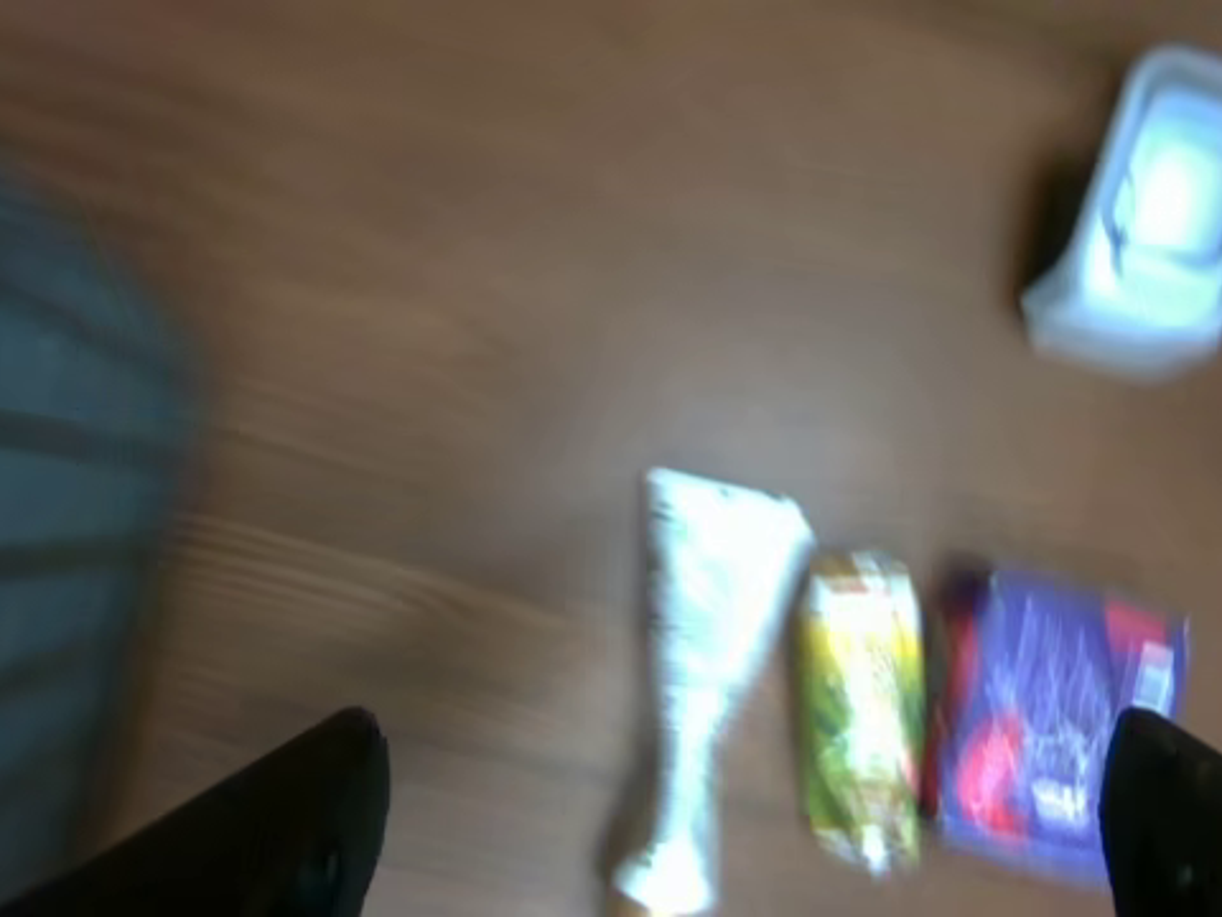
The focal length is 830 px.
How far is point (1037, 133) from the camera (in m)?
0.469
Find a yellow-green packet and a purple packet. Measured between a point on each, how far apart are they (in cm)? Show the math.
Yellow-green packet: pixel (861, 615), depth ≈ 38.7 cm
Purple packet: pixel (1065, 658), depth ≈ 38.7 cm
Difference in the image plane ≈ 9.8 cm
Depth difference = 38.7 - 38.7 = 0.0 cm
Straight-line distance = √(difference in the image plane² + depth difference²) = √(9.8² + 0.0²) = 9.8 cm
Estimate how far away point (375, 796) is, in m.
0.095
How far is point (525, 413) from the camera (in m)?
0.405
